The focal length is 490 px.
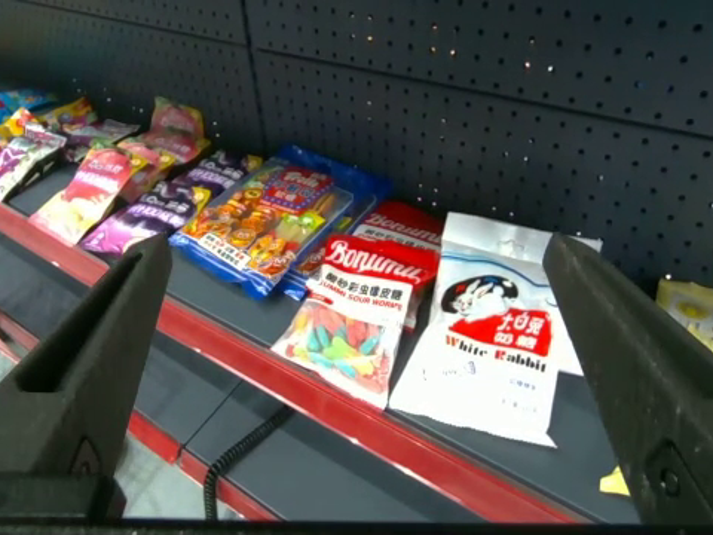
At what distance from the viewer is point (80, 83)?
0.894 meters

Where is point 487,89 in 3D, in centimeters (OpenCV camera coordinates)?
(13.6, -18.6, 52.2)

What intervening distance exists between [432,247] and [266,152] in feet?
1.085

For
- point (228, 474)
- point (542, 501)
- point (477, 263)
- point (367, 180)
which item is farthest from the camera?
point (228, 474)

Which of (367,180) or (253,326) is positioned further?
(367,180)

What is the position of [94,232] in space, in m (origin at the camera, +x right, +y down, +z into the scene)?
(-0.343, -0.046, 0.613)

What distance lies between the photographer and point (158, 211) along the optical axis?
0.628 metres

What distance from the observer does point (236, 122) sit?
0.746 meters

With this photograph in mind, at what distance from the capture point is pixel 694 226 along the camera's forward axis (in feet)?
1.656

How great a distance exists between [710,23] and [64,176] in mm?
806

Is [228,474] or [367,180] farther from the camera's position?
[228,474]

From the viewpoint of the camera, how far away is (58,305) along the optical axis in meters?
1.061

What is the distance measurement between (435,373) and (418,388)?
21mm

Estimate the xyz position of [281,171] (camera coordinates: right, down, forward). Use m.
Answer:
(-0.102, -0.129, 0.655)

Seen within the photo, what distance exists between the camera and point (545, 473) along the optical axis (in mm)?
404

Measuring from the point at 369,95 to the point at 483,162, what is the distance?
0.522ft

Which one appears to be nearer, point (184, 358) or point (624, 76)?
point (624, 76)

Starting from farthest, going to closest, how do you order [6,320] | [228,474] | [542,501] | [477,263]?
[6,320]
[228,474]
[477,263]
[542,501]

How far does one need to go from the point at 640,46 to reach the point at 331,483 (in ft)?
2.377

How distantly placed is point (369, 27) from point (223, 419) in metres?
0.696

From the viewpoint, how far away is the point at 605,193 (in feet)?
1.741

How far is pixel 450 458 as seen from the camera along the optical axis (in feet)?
1.377

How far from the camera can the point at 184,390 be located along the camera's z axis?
3.033 ft
